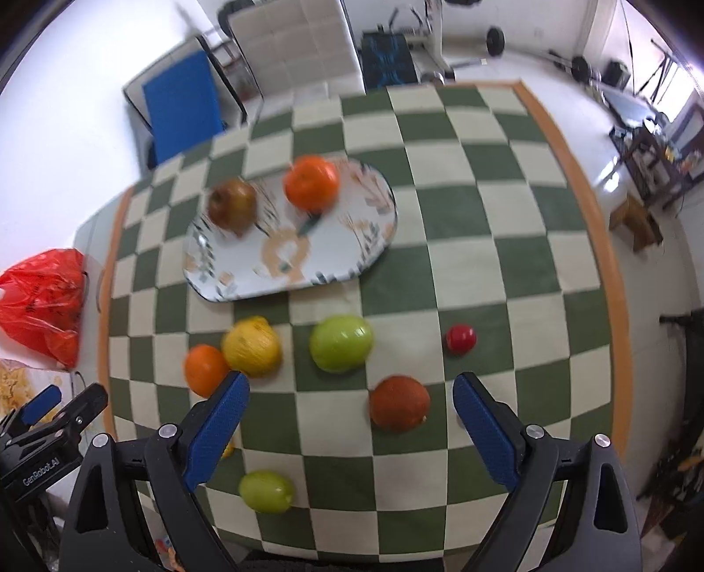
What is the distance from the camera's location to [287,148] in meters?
0.34

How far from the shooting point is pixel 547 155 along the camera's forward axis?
10.79 inches

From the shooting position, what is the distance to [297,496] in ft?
0.81

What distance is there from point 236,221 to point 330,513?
35.3 cm

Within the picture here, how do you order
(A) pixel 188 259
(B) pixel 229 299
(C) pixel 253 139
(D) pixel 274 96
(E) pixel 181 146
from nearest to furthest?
1. (B) pixel 229 299
2. (A) pixel 188 259
3. (C) pixel 253 139
4. (E) pixel 181 146
5. (D) pixel 274 96

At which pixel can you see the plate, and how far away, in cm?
(352, 247), 28.5 cm

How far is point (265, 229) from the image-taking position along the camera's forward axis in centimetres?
31.2

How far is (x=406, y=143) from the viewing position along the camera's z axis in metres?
0.31

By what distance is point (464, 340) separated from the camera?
234 mm

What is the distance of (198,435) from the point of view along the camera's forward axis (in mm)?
68

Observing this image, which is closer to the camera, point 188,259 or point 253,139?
point 188,259

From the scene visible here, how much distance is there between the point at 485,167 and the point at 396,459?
0.36 metres

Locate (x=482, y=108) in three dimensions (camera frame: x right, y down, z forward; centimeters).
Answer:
(20.5, -29.6, 30.7)

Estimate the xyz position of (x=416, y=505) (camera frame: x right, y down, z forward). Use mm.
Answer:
(71, 224, 224)

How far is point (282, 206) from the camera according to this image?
0.31m

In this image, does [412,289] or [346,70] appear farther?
[346,70]

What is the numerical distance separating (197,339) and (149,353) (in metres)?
0.11

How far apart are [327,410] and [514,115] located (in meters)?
0.49
